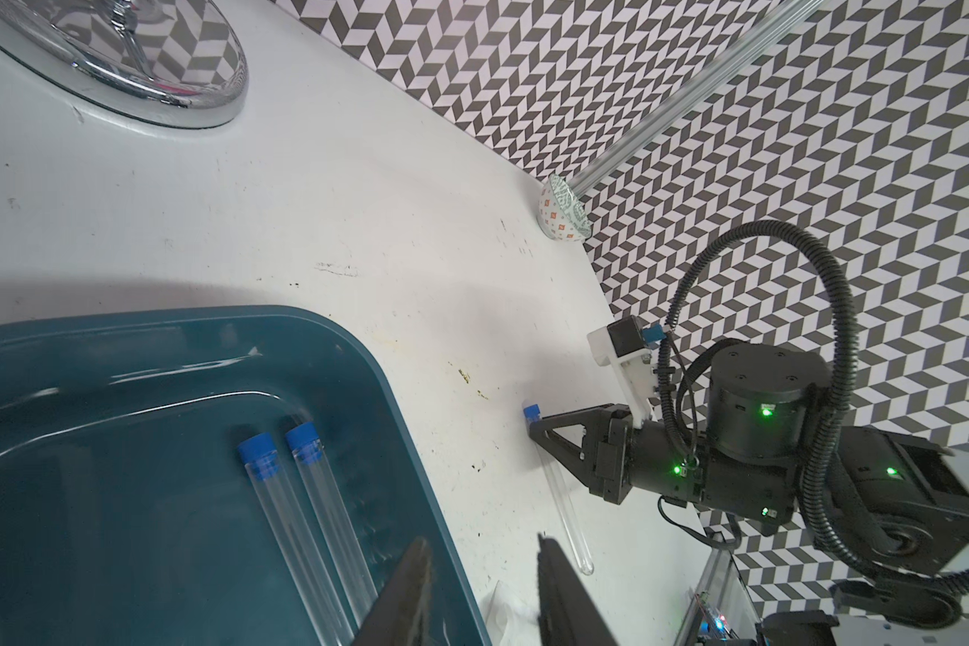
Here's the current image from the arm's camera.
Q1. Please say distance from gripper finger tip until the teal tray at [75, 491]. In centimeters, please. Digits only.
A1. 17

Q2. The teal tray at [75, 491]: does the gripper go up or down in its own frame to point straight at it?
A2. down

